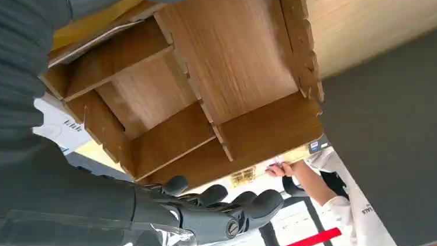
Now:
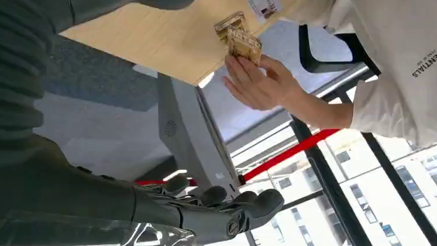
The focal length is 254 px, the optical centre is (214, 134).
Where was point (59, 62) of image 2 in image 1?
hidden
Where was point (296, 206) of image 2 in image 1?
out of view
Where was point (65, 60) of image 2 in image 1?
hidden
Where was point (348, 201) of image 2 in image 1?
out of view
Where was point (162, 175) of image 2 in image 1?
out of view
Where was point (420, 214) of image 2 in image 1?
out of view
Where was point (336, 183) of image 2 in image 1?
out of view
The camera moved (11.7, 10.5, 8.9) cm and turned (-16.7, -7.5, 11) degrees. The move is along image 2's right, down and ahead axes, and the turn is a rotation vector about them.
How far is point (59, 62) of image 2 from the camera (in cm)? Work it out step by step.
Match in image 1: hidden, so can't triangulate
Depth ≈ 133.5 cm
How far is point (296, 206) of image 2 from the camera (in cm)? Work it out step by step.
Match in image 1: out of view, so can't triangulate
Depth ≈ 356.6 cm
